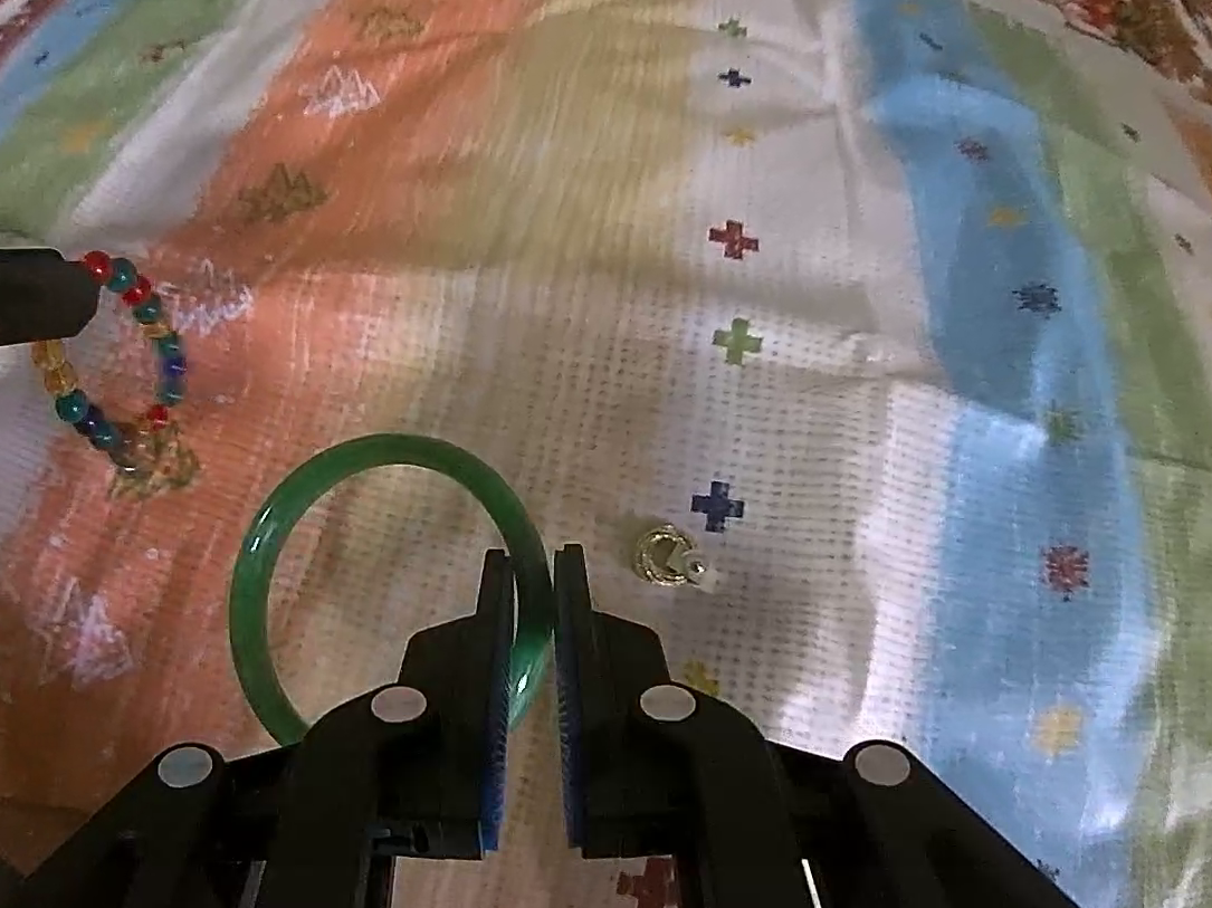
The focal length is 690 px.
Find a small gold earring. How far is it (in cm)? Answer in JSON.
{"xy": [669, 556], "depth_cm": 20.1}
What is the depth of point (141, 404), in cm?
22.1
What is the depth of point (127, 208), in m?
0.267
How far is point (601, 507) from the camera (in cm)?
21.0
